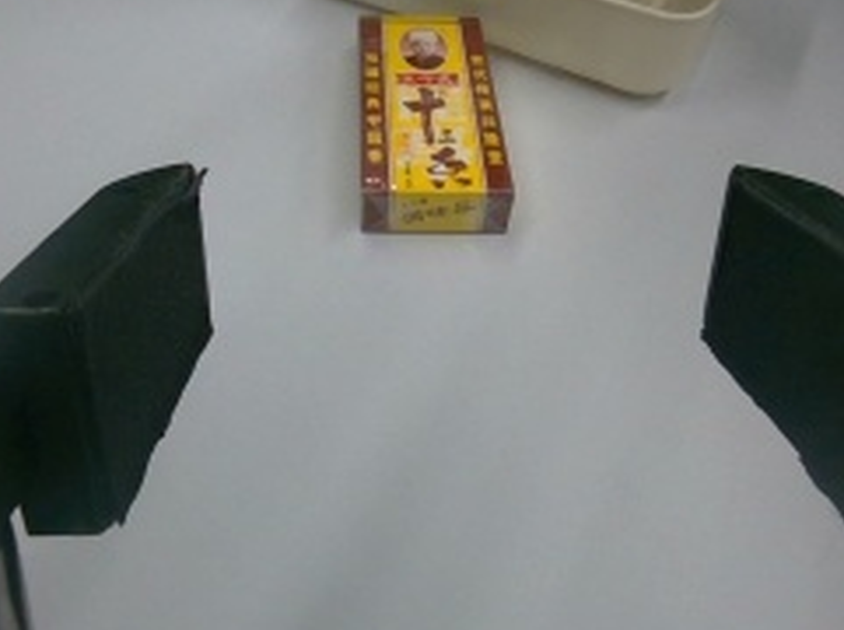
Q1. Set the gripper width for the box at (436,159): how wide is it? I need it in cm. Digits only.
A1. 6

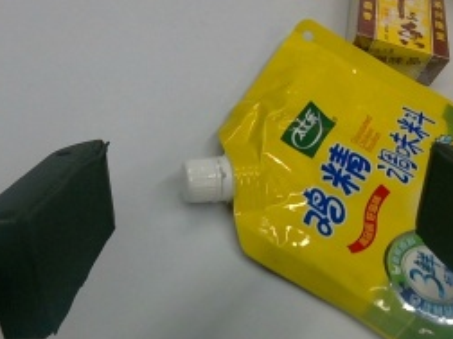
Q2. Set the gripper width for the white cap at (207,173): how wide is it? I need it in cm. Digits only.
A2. 2

